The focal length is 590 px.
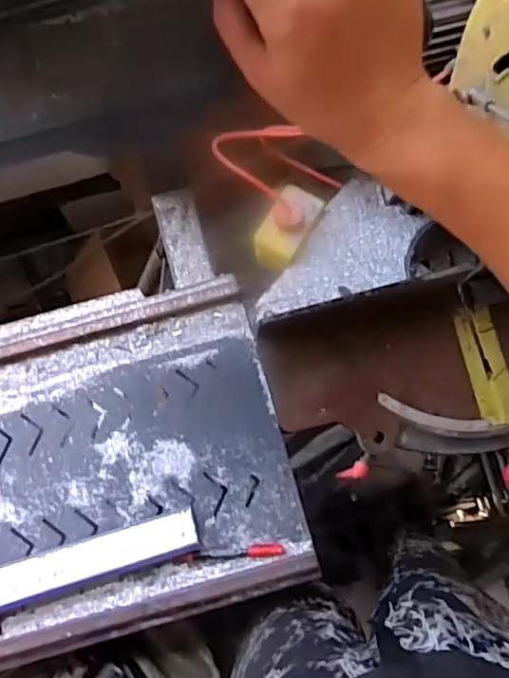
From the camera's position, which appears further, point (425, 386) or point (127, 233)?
point (127, 233)

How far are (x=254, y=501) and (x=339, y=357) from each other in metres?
0.219

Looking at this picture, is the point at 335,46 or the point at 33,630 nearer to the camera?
the point at 335,46

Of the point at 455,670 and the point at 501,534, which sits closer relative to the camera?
the point at 455,670

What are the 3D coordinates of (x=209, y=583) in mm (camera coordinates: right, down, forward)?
(-56, 301, 722)

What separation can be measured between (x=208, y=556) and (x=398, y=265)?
44.7cm

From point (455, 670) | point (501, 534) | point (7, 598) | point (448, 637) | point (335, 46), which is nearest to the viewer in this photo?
point (335, 46)

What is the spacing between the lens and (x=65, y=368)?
0.792m

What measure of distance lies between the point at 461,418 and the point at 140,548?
0.443m

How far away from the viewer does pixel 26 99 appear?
32.5 centimetres

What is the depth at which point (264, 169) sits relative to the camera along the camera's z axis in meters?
0.820

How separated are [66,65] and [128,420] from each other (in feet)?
1.715

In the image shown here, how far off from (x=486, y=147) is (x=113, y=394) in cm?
60.3

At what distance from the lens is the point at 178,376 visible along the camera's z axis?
0.792 metres

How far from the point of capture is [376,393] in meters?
0.784

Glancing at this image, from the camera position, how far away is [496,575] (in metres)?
1.406

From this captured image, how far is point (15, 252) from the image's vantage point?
146.5 centimetres

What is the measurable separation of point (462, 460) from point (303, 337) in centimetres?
83.7

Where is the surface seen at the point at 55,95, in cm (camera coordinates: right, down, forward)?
(-11.1, -13.6, 32.8)

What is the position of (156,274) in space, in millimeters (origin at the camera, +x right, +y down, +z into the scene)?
(-173, -112, 1031)

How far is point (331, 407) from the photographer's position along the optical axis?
2.553 ft

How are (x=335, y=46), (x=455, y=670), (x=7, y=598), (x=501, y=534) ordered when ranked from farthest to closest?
(x=501, y=534), (x=7, y=598), (x=455, y=670), (x=335, y=46)

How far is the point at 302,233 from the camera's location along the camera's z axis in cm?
79.8
